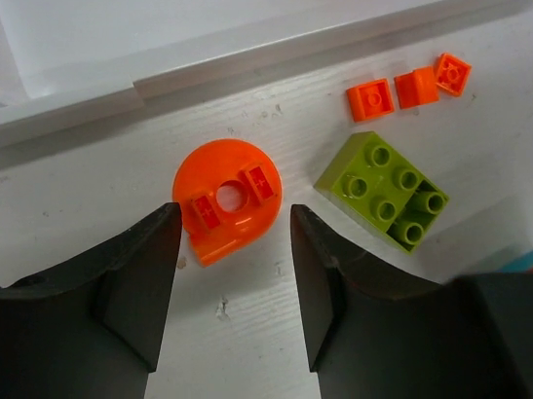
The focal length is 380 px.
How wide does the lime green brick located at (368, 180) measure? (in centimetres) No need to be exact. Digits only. 3
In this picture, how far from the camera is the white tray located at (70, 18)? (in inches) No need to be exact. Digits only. 6
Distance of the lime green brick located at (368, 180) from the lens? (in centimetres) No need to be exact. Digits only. 16
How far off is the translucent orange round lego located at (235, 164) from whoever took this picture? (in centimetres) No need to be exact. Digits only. 16
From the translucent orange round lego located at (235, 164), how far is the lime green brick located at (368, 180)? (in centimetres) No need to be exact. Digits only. 6
